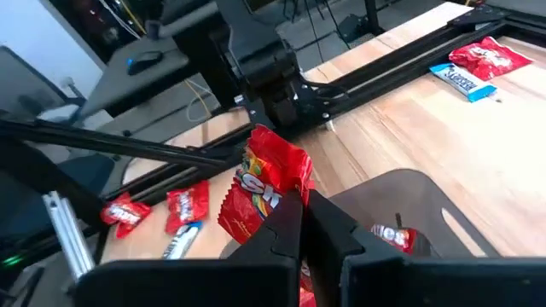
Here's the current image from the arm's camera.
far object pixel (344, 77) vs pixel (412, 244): pixel (344, 77)
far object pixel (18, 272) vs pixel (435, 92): pixel (18, 272)
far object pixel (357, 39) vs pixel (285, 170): pixel (357, 39)
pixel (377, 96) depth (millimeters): 448
